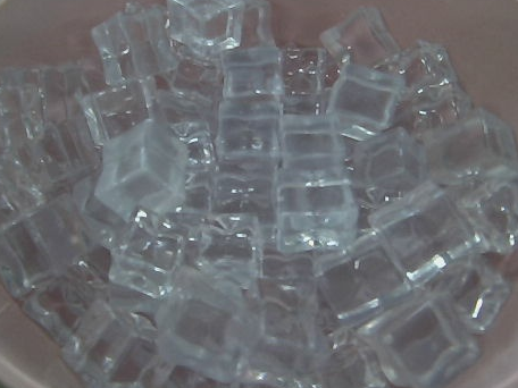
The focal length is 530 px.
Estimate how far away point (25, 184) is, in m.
0.165
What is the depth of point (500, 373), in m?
0.117
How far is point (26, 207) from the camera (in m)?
0.160
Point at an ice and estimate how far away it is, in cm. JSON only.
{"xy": [424, 345], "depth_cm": 14.7}
